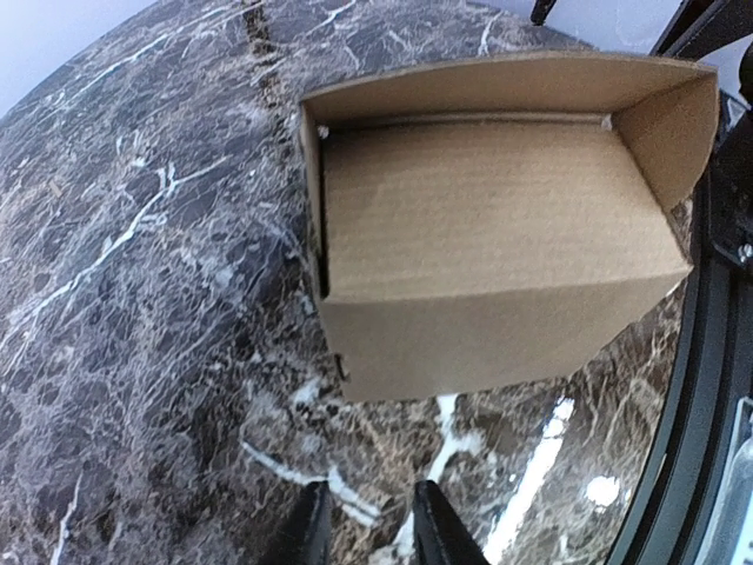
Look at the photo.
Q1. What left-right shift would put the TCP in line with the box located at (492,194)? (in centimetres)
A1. right: 3.1

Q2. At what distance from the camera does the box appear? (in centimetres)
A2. 10.3

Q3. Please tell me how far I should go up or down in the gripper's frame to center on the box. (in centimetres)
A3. up: 6.7

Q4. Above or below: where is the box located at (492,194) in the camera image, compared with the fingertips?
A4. above

